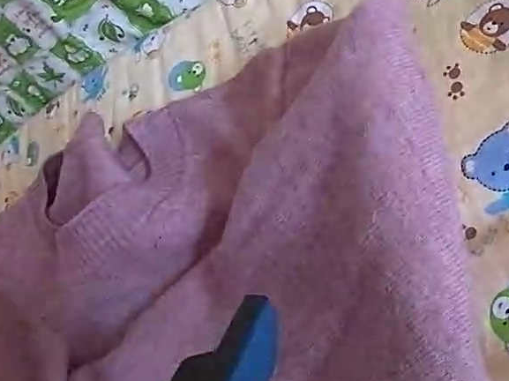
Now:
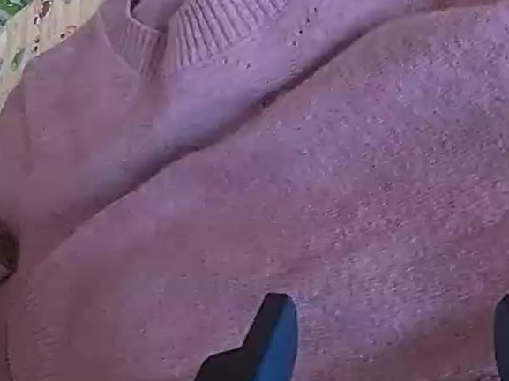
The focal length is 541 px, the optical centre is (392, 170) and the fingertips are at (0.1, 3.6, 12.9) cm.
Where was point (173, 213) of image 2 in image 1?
out of view
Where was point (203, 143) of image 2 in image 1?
[104, 331]
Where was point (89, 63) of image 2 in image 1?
[21, 242]
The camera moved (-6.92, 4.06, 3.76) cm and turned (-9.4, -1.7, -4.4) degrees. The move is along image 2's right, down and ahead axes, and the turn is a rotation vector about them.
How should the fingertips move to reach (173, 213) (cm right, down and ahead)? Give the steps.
In image 1: out of view, so can't triangulate
Depth by eye ≈ 22.9 cm
Right of the camera ≈ -9.9 cm
Down from the camera ≈ 2.0 cm
From the fingertips = (right, down, depth) − fingertips = (-9.9, 2.0, 22.9) − (0.1, 3.6, 12.9) = (-10.0, -1.6, 10.0) cm
Would closing now pinch that exact spot? no
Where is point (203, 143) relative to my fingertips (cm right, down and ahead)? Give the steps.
In image 1: (104, 331)
Lens distortion: too large to triangulate
Depth by eye ≈ 23.6 cm
Right of the camera ≈ -8.6 cm
Down from the camera ≈ -1.2 cm
From the fingertips = (right, down, depth) − fingertips = (-8.6, -1.2, 23.6) − (0.1, 3.6, 12.9) = (-8.7, -4.8, 10.7) cm
Would closing now pinch that exact spot? no
